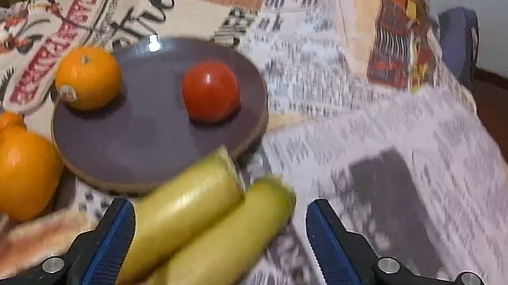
Q: will need to grip the red tomato, how wide is it
In millimetres, please. Roughly is fine.
A: 45 millimeters
Q: What depth would a depth sensor at the camera report for the plate? In millimetres, please. Roughly is fine.
A: 244 millimeters
